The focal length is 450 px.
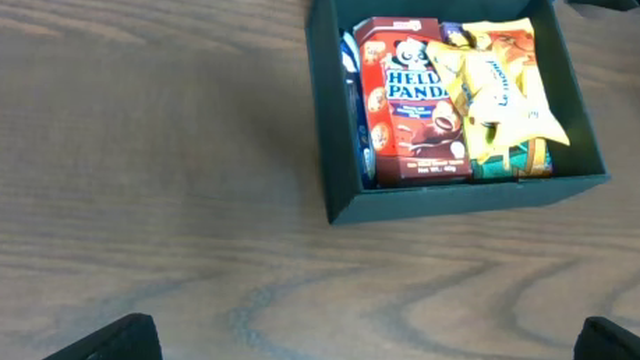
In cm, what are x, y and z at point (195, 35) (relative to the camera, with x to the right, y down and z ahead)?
(-10.2, -11.9, 38.5)

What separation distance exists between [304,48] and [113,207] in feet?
0.65

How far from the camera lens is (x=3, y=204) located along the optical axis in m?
0.32

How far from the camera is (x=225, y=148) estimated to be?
35.8cm

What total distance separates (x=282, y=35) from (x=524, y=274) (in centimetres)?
29.2

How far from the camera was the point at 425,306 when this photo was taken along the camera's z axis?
13.53 inches

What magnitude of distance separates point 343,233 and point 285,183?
0.196 ft

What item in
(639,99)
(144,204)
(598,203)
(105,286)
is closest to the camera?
(105,286)

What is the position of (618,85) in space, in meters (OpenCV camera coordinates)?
(0.320, -0.101, 0.454)

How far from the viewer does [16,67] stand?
1.154 feet

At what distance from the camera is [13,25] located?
1.186 feet

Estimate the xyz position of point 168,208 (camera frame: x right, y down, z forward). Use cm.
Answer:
(-10.8, 2.1, 33.6)

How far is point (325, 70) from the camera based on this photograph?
0.34 m

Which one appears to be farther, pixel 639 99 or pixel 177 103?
pixel 639 99

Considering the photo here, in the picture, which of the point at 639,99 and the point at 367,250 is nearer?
the point at 367,250

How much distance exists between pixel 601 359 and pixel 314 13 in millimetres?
336

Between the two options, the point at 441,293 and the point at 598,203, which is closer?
the point at 441,293

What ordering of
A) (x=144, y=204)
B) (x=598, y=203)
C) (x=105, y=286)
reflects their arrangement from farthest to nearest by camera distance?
(x=598, y=203), (x=144, y=204), (x=105, y=286)

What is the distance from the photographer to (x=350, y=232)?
0.35 meters

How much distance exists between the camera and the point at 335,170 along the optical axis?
0.33 m

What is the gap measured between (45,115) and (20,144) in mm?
26

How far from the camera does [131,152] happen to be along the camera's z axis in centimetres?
34.5

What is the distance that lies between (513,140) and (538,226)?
0.299 feet
